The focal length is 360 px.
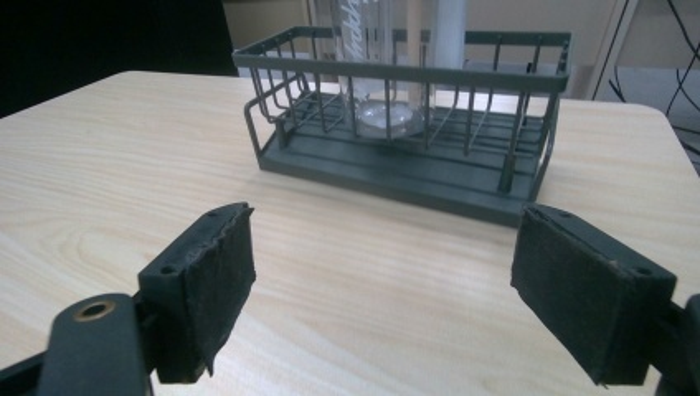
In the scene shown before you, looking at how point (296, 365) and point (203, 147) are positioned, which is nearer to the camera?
point (296, 365)

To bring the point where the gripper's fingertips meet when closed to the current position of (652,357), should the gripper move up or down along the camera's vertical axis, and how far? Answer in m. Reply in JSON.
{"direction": "down", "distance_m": 0.021}

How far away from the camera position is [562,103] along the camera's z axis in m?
0.384

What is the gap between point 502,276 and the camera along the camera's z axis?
8.10 inches

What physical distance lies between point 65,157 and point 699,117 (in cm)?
194.0

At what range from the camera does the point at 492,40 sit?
265mm

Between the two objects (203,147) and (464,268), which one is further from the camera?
(203,147)

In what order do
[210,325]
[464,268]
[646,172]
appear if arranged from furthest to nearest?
[646,172] > [464,268] > [210,325]

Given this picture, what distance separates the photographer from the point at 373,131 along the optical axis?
10.48 inches

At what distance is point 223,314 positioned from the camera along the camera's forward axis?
0.078 meters

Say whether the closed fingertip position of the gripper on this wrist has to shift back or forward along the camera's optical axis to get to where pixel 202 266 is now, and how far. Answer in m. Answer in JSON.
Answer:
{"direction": "back", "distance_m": 0.043}

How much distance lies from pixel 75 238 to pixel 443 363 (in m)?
0.287

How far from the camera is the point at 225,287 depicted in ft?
0.261

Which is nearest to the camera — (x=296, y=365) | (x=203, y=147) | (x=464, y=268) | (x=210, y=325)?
(x=210, y=325)

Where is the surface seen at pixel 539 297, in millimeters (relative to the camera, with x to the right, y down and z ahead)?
(47, 24, 88)

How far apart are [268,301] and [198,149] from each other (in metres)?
0.226

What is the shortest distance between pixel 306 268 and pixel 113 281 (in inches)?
5.21

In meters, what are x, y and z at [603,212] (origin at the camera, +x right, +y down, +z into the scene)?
(0.177, 0.009, 0.247)

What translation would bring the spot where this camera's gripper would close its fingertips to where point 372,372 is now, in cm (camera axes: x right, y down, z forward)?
(0.2, 7.5, 5.9)

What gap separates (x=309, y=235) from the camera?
0.252 metres

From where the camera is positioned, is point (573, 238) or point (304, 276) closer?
point (573, 238)

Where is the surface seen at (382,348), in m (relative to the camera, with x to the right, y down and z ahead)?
(0.017, 0.076, 0.180)

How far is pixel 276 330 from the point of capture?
196mm

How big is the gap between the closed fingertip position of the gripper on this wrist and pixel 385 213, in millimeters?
149

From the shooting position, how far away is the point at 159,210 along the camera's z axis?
0.296 meters

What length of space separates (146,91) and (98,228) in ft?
1.075
